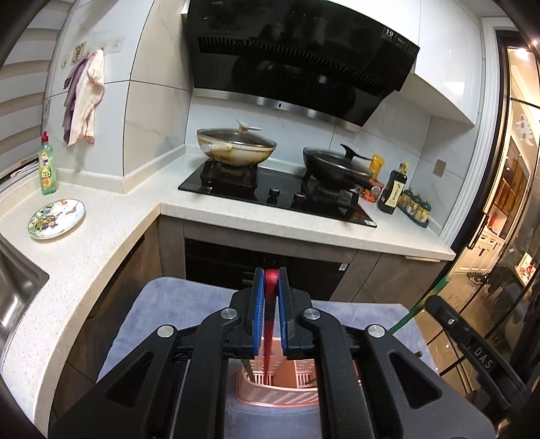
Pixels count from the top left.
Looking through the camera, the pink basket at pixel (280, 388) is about 0.157 meters away.
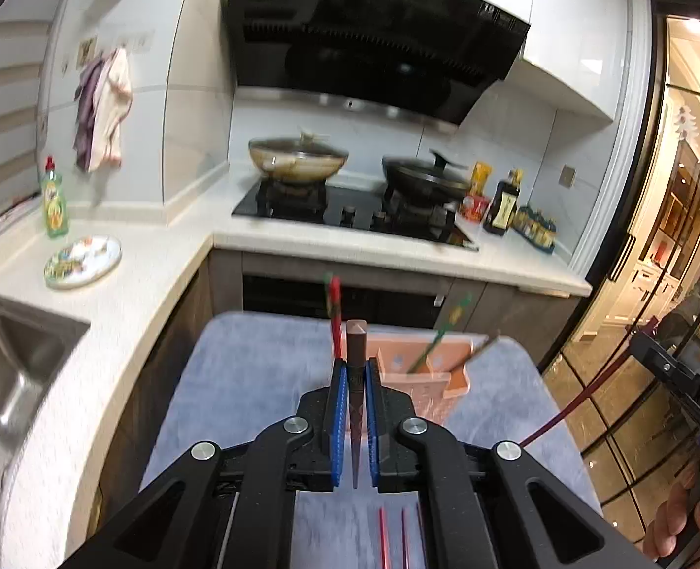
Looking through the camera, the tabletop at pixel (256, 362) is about 0.480 meters away.
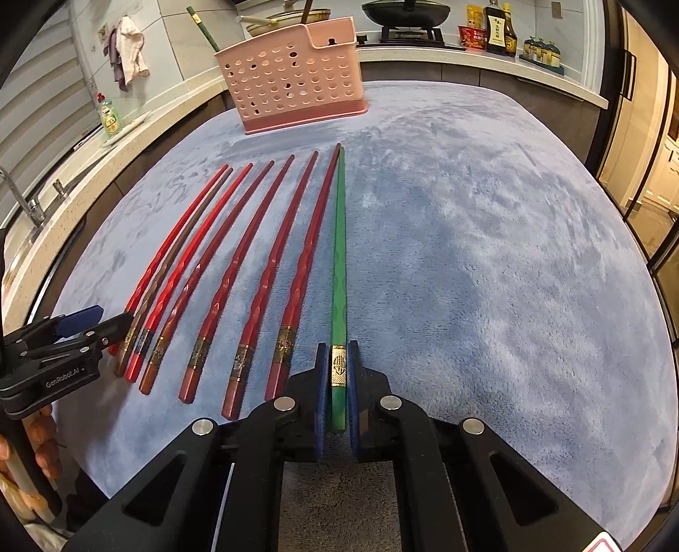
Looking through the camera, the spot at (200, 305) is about 0.157 meters away.
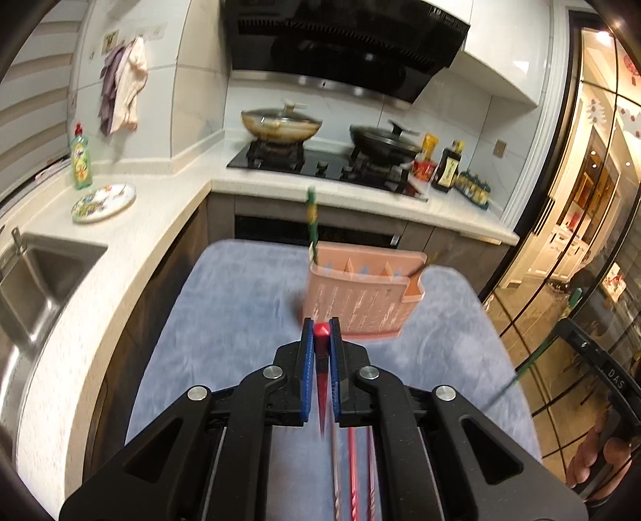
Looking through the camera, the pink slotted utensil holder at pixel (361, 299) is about 0.342 meters away.
